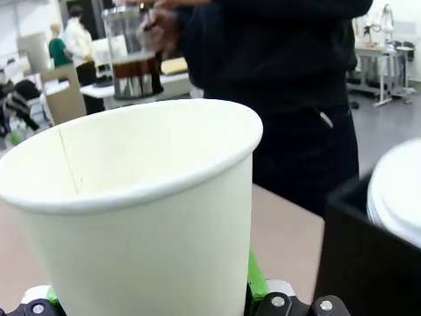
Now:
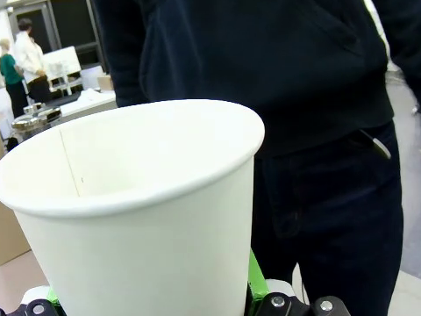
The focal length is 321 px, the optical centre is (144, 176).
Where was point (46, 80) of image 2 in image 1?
[93, 65]
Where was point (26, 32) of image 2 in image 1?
[77, 19]
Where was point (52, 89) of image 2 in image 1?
[98, 74]
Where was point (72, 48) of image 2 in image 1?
[121, 37]
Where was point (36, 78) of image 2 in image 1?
[84, 63]
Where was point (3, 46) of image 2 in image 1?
[53, 31]
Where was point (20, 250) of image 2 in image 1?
hidden
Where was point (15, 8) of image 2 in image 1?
out of view
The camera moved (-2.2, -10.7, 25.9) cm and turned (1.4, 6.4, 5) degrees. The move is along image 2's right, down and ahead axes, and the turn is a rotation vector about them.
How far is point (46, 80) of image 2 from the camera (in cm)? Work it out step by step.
Same point in image 1: (93, 65)
Lens distortion: too large to triangulate
Depth by eye ≈ 396.3 cm
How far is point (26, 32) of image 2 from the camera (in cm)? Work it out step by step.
Same point in image 1: (77, 19)
Lens distortion: too large to triangulate
Depth by eye ≈ 376.1 cm
